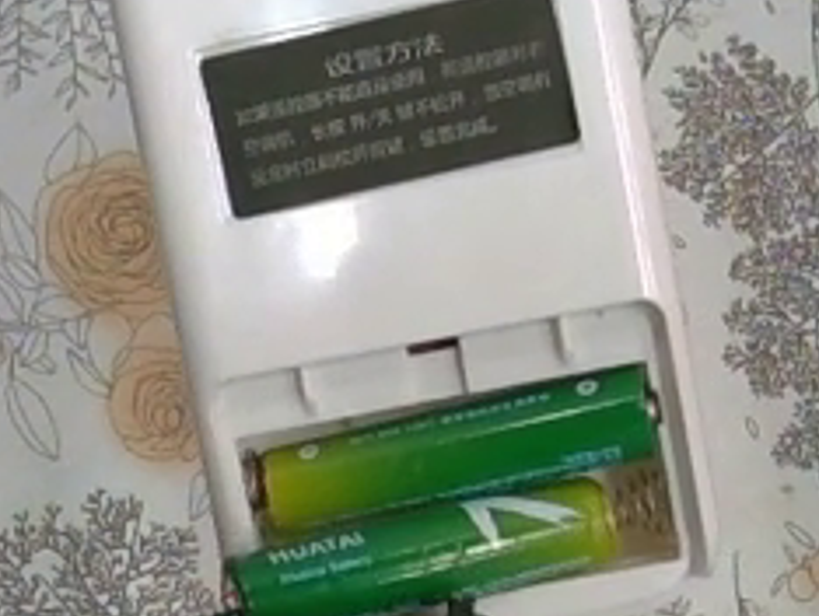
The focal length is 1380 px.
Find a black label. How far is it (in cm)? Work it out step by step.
Pixel: (344, 110)
Edges: (220, 139), (564, 59)
Span in the image = √((564 − 220)² + (139 − 59)²) = 353 px
Real span ≈ 3.6 cm
Distance from the camera = focal length × real span ÷ span in the image = 1380 × 3.6 ÷ 353 = 14.1 cm
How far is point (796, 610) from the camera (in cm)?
34.5
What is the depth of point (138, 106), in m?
0.144
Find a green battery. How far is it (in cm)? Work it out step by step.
Pixel: (502, 442)
Edges: (255, 501), (650, 408)
Span in the image = √((650 − 255)² + (501 − 408)²) = 406 px
Real span ≈ 4.3 cm
Distance from the camera = focal length × real span ÷ span in the image = 1380 × 4.3 ÷ 406 = 14.6 cm
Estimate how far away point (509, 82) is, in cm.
14.1
